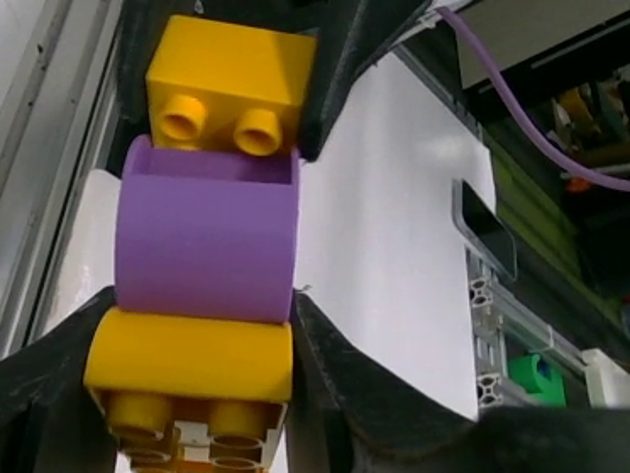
Question: To slide the rounded purple plastic brick near 207,219 toward the centre of the photo, which side of it should you push on, left or right?
Answer: left

Question: With the gripper at the image centre, which of its sides is less likely to bump the rounded purple plastic brick near 207,219, right or left?
Answer: right

